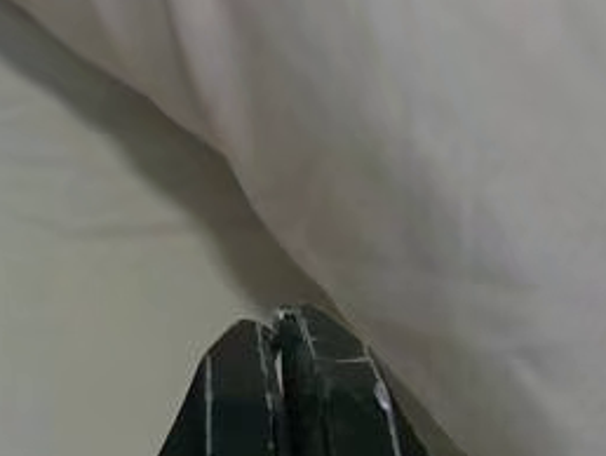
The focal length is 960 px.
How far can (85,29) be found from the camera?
261 millimetres

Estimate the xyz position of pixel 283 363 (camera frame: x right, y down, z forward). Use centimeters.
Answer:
(-0.2, 1.3, 9.4)

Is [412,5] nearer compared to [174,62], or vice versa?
[412,5]

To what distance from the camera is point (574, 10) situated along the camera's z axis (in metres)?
0.168

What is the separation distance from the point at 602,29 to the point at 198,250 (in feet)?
0.468

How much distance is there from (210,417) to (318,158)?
108mm

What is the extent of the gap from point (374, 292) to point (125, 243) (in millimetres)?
124

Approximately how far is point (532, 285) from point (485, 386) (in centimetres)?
1.8

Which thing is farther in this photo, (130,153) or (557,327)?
(130,153)

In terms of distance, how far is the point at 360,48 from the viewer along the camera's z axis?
176 millimetres

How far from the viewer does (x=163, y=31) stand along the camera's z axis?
22.0 cm

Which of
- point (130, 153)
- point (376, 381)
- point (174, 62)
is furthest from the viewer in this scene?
point (130, 153)

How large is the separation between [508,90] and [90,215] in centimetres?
16.3

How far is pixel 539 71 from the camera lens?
0.165 metres

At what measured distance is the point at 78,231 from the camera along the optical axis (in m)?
0.288

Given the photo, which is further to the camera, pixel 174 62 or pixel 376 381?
pixel 174 62

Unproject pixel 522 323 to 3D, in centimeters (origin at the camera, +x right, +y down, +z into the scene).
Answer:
(3.5, 1.5, 15.7)

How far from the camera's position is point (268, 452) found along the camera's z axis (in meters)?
0.079

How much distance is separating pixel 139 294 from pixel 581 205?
0.146 meters

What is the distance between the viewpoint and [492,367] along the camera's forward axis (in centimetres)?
15.9

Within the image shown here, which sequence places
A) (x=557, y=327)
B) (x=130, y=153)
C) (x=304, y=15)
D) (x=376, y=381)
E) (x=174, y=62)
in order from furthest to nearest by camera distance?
(x=130, y=153) → (x=174, y=62) → (x=304, y=15) → (x=557, y=327) → (x=376, y=381)

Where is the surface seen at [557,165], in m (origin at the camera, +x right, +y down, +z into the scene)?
(0.042, -0.010, 0.161)

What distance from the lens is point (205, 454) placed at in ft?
0.257
